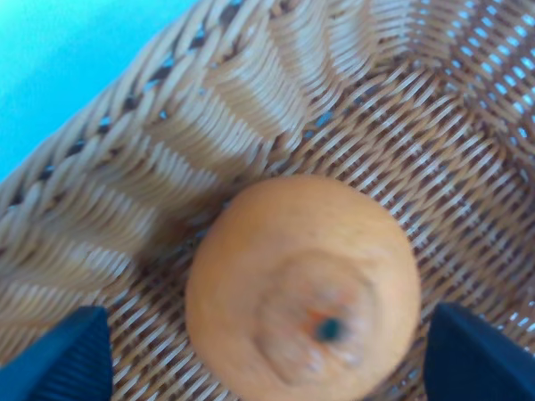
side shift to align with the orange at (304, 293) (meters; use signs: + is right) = +0.011
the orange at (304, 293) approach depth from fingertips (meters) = 0.028
